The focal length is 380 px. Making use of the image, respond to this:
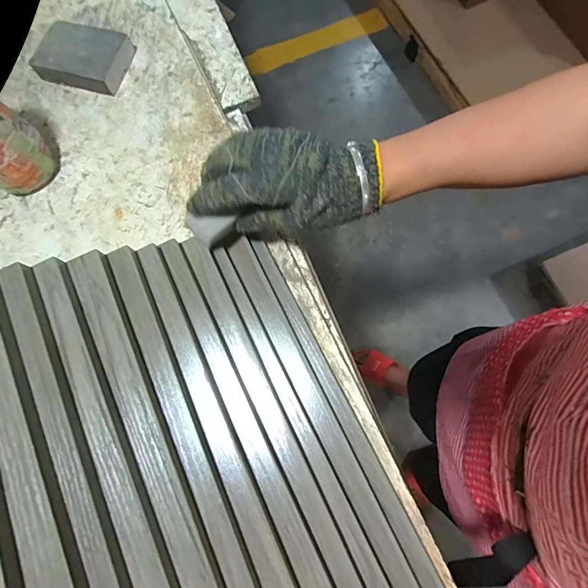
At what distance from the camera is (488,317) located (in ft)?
4.38

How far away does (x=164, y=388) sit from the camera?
277 mm

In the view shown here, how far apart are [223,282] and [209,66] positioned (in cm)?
30.9

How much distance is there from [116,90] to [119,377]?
362mm

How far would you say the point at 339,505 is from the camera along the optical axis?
0.30m

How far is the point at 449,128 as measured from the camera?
29.6cm

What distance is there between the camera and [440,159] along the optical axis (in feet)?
0.99

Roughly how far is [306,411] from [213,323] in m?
0.11

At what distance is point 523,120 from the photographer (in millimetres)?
286

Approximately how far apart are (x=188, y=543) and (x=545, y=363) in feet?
1.12

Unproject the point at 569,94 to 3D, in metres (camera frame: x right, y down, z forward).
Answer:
(0.201, -0.146, 0.277)

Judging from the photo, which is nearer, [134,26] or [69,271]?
[69,271]

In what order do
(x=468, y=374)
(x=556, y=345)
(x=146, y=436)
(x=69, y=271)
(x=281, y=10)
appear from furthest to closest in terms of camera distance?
(x=281, y=10)
(x=468, y=374)
(x=556, y=345)
(x=69, y=271)
(x=146, y=436)

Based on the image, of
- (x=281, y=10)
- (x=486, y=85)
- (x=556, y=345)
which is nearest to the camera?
(x=556, y=345)

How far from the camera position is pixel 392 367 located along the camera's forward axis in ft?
4.00

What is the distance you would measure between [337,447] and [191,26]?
53.7cm

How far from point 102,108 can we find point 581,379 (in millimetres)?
529

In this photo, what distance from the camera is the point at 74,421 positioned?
24.5 centimetres

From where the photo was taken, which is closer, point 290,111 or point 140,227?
point 140,227

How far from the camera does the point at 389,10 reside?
61.78 inches

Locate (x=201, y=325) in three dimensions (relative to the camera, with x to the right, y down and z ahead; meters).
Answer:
(-0.077, 0.026, 0.317)

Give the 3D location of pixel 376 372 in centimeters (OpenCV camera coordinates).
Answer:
(26.3, 25.2, 121.7)
